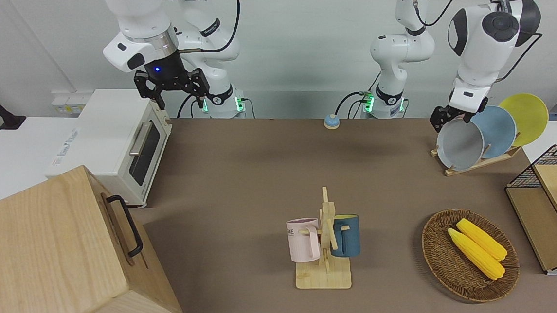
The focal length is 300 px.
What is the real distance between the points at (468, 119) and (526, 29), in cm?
27.6
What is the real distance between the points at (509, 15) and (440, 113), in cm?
26.5
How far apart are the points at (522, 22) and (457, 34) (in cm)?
13.3
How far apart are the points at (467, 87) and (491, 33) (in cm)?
13.6
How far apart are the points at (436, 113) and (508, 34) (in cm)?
26.3
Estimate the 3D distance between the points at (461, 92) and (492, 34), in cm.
14.3
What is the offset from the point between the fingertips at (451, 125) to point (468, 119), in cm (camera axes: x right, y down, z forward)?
4.1, -1.3, -1.9
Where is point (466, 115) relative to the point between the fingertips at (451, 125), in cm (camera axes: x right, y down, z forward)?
3.7, -2.6, -1.6
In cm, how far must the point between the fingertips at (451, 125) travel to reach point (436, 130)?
5.7
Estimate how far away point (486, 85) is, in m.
0.694
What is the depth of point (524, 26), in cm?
65.2
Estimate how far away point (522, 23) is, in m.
0.651
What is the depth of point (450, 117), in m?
0.828
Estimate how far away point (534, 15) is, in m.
0.643
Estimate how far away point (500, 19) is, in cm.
59.7
